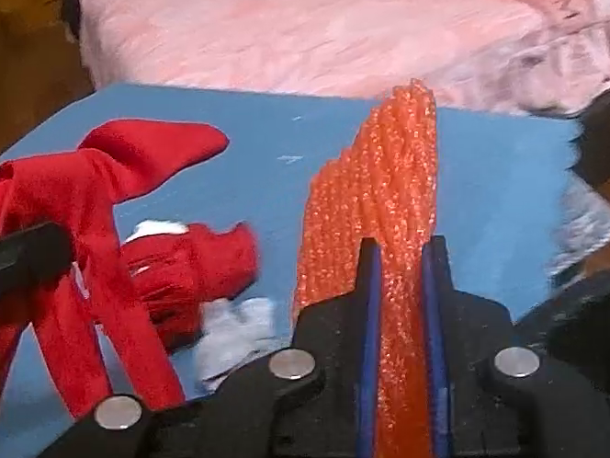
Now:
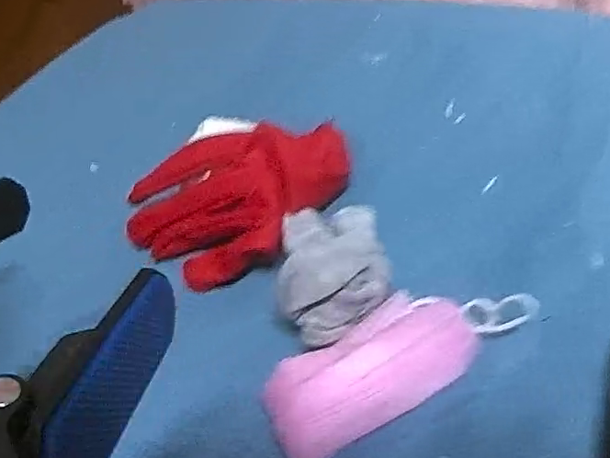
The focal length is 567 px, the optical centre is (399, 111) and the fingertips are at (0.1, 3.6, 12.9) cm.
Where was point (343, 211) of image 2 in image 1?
[248, 302]
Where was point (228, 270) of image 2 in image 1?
[159, 346]
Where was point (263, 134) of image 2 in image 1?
[189, 236]
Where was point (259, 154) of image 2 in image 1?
[185, 252]
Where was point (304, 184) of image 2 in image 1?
[219, 278]
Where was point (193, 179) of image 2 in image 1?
[132, 271]
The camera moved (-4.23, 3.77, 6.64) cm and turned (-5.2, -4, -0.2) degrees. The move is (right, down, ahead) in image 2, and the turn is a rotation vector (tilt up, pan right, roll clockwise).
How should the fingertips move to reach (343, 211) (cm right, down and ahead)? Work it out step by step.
Match in image 1: (248, 302)
Lens distortion: too large to triangulate
Depth by eye ≈ 27.2 cm
Right of the camera ≈ -2.8 cm
Down from the camera ≈ 4.9 cm
Offset = (right, down, depth) − fingertips = (-2.8, 4.9, 27.2) − (0.1, 3.6, 12.9) = (-2.9, 1.3, 14.3) cm
Between the fingers? no
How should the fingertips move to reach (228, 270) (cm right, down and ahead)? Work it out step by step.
Match in image 1: (159, 346)
Lens distortion: too large to triangulate
Depth by eye ≈ 26.3 cm
Right of the camera ≈ -8.5 cm
Down from the camera ≈ 7.9 cm
Offset = (right, down, depth) − fingertips = (-8.5, 7.9, 26.3) − (0.1, 3.6, 12.9) = (-8.6, 4.3, 13.4) cm
Between the fingers? no
